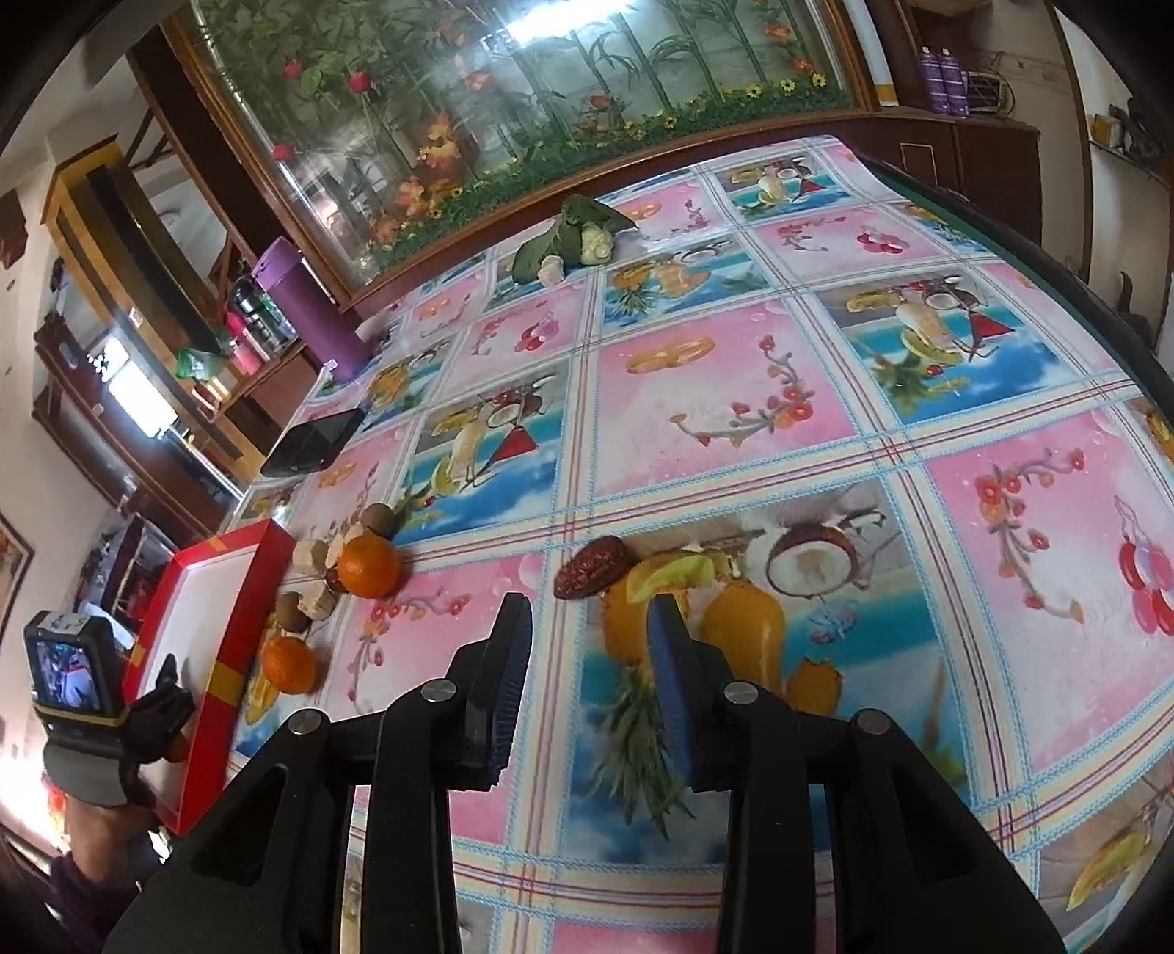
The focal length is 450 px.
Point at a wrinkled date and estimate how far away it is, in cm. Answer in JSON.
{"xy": [605, 558], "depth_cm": 16.5}
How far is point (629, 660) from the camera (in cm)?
14.9
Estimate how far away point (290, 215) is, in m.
1.079
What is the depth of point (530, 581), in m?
0.191
